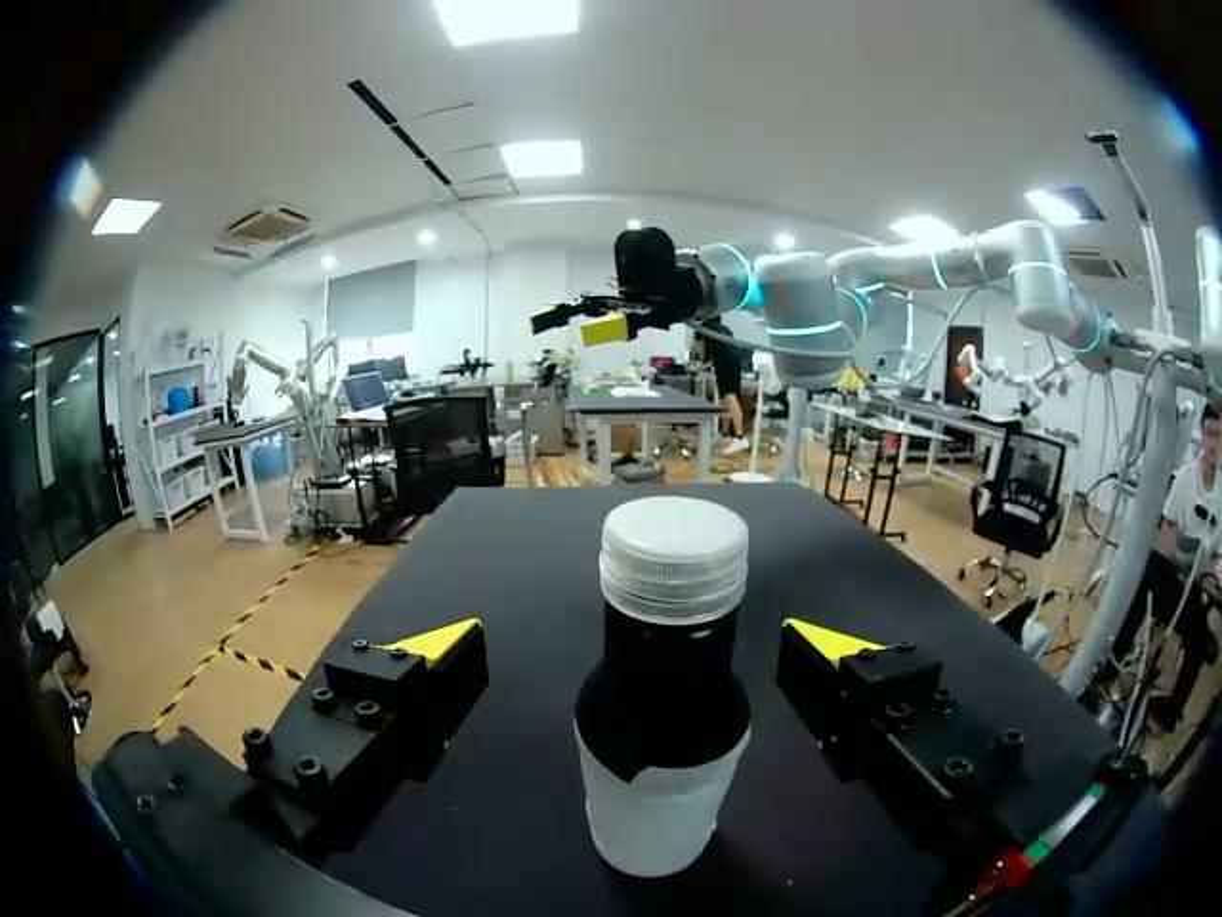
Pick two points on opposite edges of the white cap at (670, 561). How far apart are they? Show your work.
True size: about 3.9 cm
Opposite edges: (600, 561), (747, 561)
Size in the image = 747 - 600 = 147 px
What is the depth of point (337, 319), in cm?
362.7
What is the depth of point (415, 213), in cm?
277.9
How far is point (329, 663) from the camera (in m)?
0.06
